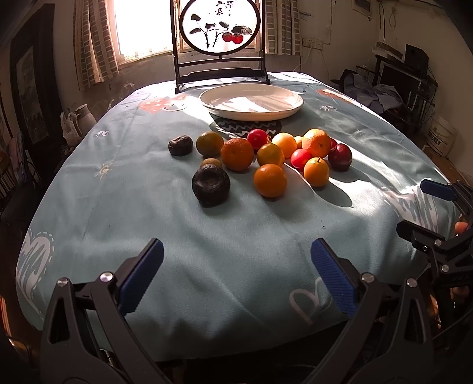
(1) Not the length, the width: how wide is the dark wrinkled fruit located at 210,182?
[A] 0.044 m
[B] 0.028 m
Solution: A
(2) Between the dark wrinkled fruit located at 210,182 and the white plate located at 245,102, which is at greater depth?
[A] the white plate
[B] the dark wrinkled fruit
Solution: A
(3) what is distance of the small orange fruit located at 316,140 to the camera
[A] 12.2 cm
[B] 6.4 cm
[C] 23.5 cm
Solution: C
